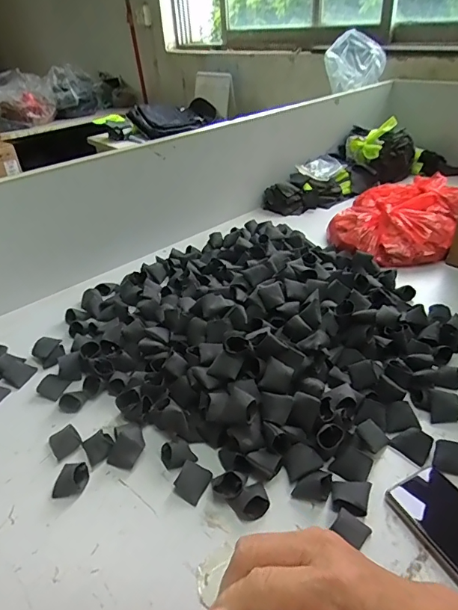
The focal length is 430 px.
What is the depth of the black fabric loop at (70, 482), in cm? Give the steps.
Edge pixels: (56, 480), (88, 480)
Real span ≈ 4.0 cm
Span in the image = 88 - 56 = 32 px
Depth = focal length * real span / span in the image = 430 * 4.0 / 32 = 53.8 cm
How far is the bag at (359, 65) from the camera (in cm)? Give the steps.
Edge pixels: (354, 28), (354, 89)
Real span ≈ 17.8 cm
Span in the image = 89 - 28 = 61 px
Depth = focal length * real span / span in the image = 430 * 17.8 / 61 = 125.5 cm
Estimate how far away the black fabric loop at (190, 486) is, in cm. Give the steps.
Edge pixels: (201, 466), (182, 499)
Real span ≈ 4.5 cm
Span in the image = sqrt((201 - 182)^2 + (499 - 466)^2) = 38 px
Depth = focal length * real span / span in the image = 430 * 4.5 / 38 = 50.9 cm
